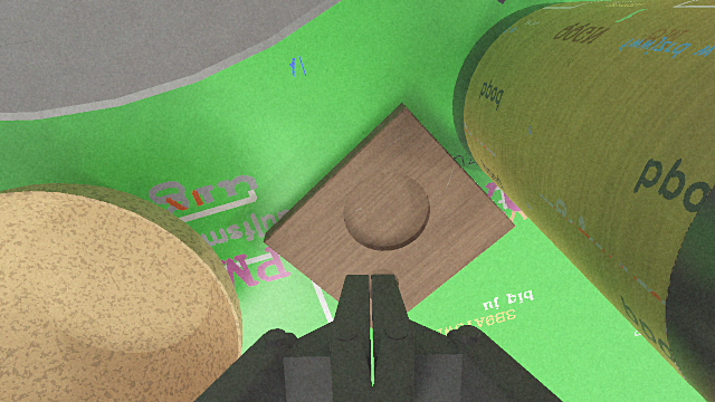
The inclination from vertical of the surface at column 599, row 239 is 0°.
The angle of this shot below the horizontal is 66°.
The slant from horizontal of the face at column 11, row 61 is 49°.
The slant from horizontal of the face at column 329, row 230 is 0°.
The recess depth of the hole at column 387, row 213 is 0.4 cm.
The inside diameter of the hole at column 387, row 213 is 3.4 cm.
